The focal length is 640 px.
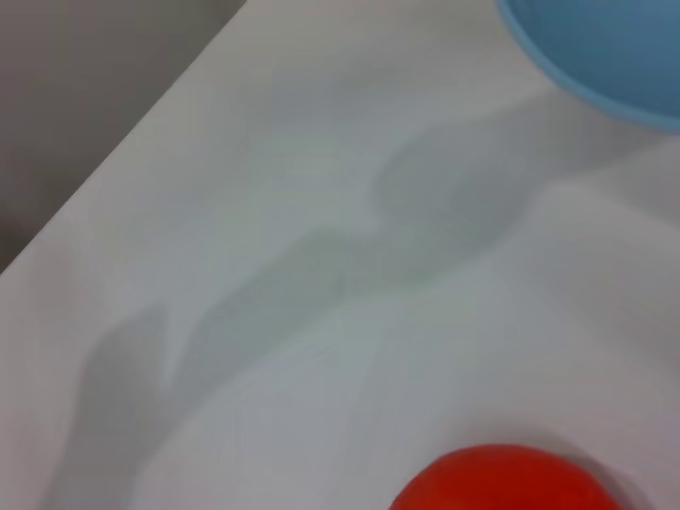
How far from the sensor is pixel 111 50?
3.793ft

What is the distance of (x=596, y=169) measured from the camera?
317 millimetres

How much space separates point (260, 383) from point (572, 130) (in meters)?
0.221

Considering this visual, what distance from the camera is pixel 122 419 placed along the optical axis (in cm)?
43.1

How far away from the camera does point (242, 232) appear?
0.450 metres

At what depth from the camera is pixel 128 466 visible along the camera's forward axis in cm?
41.0

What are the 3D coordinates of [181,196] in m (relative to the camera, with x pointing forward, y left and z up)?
(0.517, 0.133, 0.049)

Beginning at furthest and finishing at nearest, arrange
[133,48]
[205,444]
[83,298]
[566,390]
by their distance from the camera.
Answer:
[133,48] > [83,298] > [205,444] > [566,390]

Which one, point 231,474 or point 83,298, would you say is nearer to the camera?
point 231,474

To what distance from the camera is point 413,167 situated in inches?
15.16

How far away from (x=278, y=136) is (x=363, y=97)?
0.075m

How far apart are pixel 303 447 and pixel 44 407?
0.818ft

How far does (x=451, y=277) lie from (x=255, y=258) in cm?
14.9

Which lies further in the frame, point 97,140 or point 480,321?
point 97,140

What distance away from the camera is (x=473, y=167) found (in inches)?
14.17

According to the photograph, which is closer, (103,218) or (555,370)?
(555,370)

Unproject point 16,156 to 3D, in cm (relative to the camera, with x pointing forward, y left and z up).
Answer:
(121.4, 61.8, 18.7)

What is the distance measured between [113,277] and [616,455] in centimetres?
39.4

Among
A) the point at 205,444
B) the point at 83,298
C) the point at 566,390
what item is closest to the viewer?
the point at 566,390

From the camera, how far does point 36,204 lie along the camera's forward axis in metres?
1.305

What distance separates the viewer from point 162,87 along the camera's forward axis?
4.078 ft

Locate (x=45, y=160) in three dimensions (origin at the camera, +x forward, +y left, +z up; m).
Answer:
(1.246, 0.579, 0.184)

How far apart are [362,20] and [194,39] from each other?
813 mm
